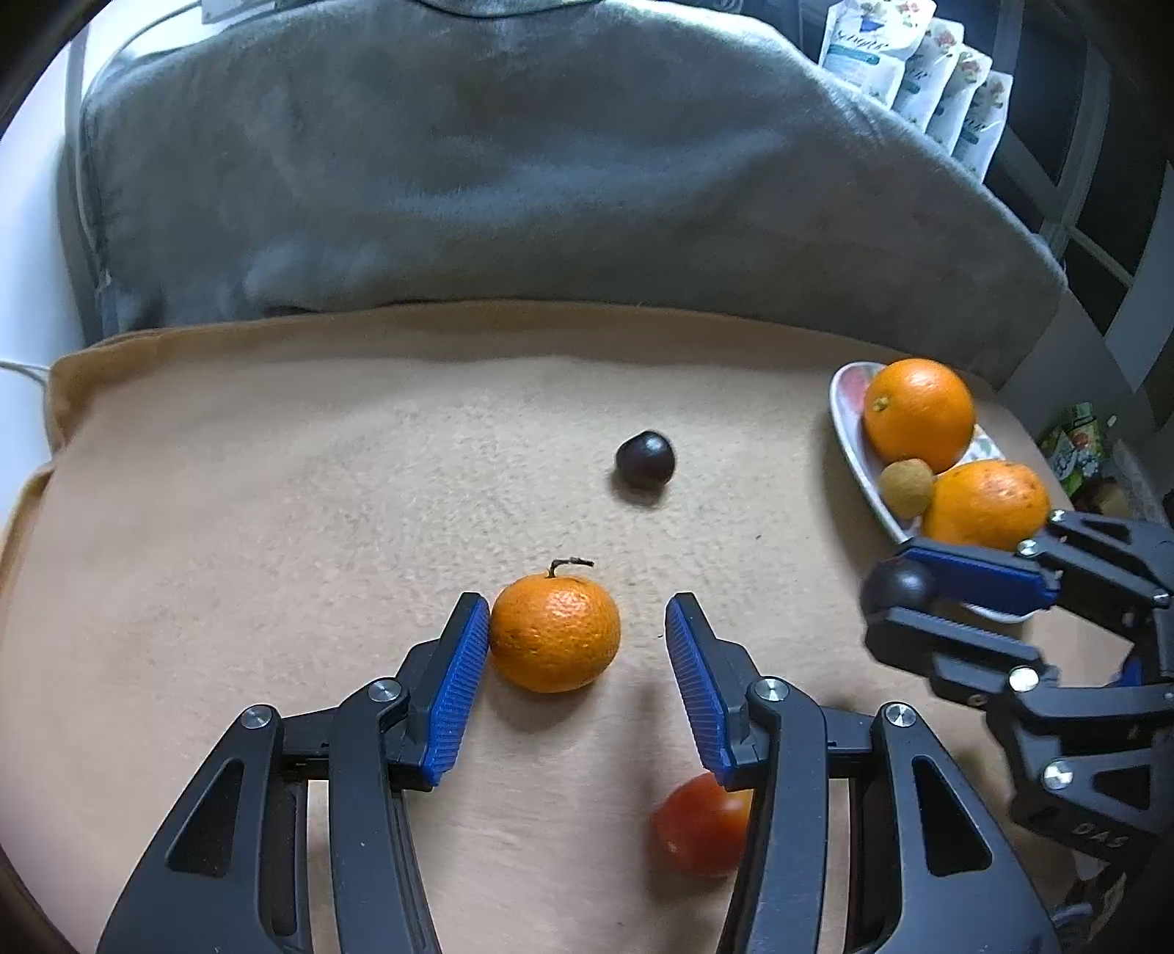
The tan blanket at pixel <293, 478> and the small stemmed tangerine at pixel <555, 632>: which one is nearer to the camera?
The small stemmed tangerine
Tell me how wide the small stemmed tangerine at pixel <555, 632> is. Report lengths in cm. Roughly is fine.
About 4 cm
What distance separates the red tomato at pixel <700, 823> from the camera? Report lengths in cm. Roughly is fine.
About 9 cm
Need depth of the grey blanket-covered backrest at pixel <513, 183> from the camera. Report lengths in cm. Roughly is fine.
About 16 cm
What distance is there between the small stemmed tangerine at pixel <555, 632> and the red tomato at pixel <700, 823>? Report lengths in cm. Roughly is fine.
About 6 cm
